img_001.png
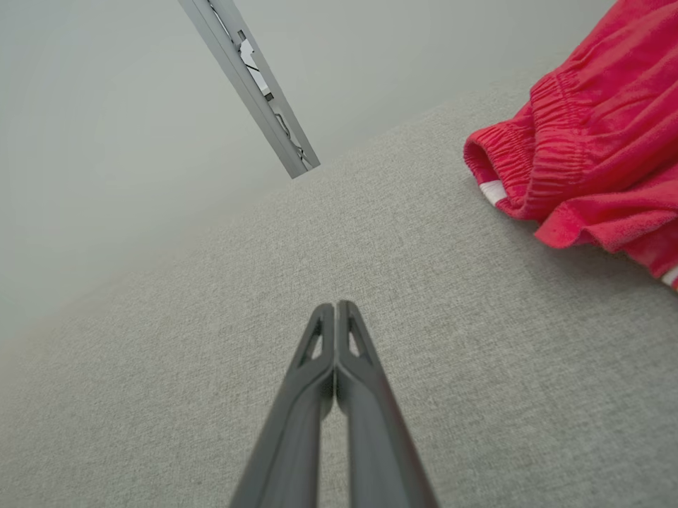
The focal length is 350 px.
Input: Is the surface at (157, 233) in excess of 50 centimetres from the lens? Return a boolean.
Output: True
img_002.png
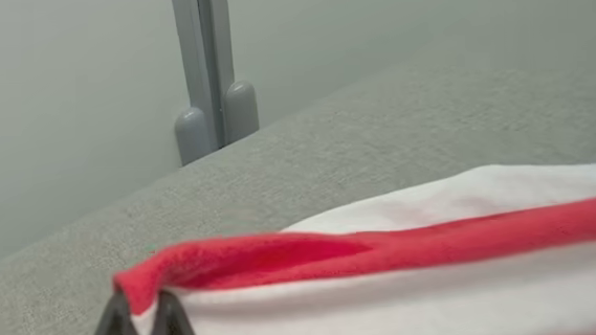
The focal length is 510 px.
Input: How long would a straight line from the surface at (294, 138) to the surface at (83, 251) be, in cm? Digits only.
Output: 14.1
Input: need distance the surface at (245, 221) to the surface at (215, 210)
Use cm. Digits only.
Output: 2.0
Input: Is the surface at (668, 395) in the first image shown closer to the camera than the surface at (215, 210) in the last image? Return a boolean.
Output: True
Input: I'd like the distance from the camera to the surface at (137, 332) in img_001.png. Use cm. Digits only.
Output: 29.1
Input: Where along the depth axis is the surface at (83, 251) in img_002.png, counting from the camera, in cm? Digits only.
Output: 24.7
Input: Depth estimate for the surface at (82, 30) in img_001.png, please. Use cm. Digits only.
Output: 53.9
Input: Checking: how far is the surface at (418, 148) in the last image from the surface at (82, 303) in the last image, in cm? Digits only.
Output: 19.0
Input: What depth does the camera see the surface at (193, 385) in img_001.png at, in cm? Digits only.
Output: 21.0
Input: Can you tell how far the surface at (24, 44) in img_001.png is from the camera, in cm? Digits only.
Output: 53.3
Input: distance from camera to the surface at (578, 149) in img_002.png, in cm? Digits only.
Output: 29.0
